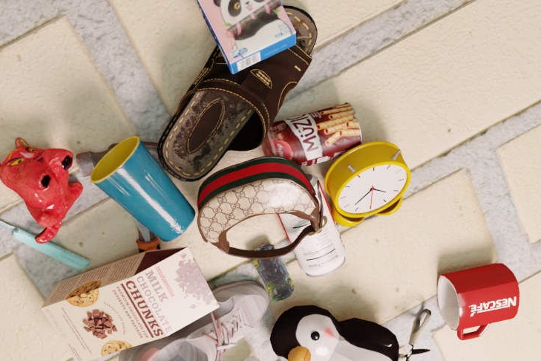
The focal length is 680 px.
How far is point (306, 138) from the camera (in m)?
0.86
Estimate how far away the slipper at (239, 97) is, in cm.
84.6
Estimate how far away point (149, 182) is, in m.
0.81
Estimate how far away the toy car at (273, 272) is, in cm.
98.3
